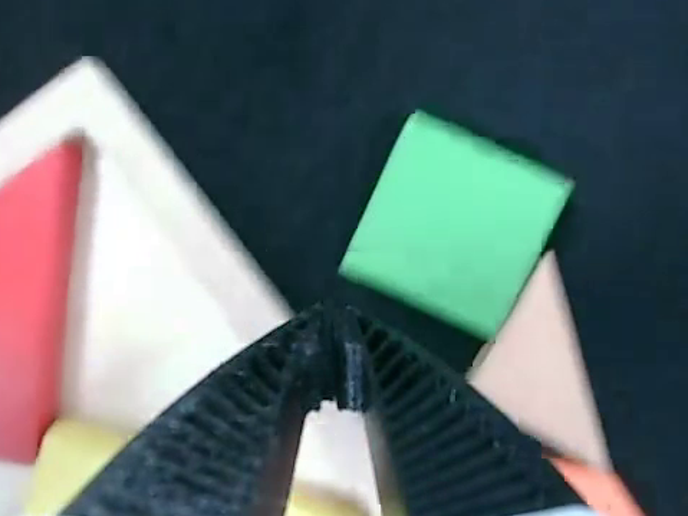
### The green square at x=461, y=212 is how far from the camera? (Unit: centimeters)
about 13.0 cm

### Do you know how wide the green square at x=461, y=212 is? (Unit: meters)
about 0.035 m

